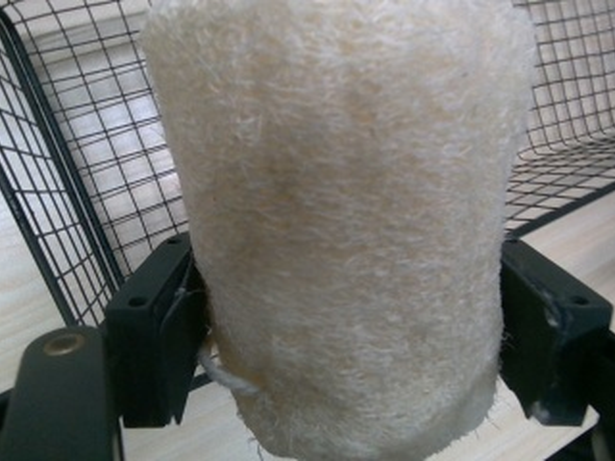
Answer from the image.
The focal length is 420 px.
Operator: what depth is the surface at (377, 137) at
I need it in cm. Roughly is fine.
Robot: 5 centimeters
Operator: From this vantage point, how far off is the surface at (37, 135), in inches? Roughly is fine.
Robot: 7 inches
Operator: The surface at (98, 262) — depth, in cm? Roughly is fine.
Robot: 18 centimeters
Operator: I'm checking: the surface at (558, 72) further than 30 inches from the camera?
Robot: no
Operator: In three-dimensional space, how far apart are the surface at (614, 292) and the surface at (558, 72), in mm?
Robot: 162 millimeters
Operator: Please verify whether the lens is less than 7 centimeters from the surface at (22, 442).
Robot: yes
